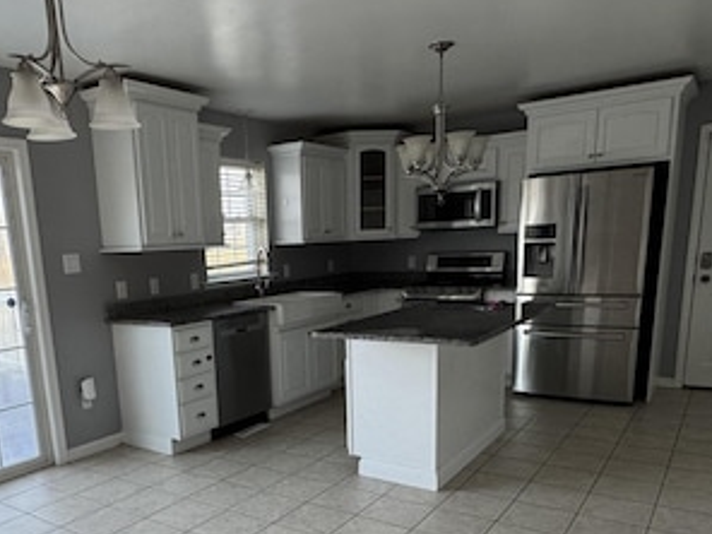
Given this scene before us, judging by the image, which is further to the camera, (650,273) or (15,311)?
(650,273)

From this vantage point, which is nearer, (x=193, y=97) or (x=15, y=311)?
(x=15, y=311)

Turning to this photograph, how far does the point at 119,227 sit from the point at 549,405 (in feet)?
11.6

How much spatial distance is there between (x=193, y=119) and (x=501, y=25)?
2063mm

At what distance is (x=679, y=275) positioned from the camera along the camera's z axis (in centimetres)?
552

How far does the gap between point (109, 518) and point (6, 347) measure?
1.33 metres

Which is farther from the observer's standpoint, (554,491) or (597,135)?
(597,135)

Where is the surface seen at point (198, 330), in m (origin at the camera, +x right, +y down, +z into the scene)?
(-1.08, 0.44, 4.08)

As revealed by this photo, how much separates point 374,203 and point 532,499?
3.70m

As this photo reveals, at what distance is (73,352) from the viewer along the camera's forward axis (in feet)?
12.5

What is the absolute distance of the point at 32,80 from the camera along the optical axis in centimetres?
194

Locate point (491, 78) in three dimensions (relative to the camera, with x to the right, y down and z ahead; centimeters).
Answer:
(88, -124, 486)

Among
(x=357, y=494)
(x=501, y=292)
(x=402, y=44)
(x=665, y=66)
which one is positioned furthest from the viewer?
(x=501, y=292)

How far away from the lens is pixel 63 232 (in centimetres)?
382

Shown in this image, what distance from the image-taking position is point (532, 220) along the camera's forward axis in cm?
525

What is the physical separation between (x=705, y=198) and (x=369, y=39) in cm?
319

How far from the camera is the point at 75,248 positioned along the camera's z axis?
389cm

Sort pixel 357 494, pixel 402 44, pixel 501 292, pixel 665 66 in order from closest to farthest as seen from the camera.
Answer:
1. pixel 357 494
2. pixel 402 44
3. pixel 665 66
4. pixel 501 292

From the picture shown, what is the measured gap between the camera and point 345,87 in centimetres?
481

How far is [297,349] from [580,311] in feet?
7.18

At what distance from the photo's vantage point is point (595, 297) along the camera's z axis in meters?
5.04

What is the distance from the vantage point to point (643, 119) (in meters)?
5.04

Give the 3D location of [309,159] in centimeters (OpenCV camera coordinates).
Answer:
(-48, -90, 587)
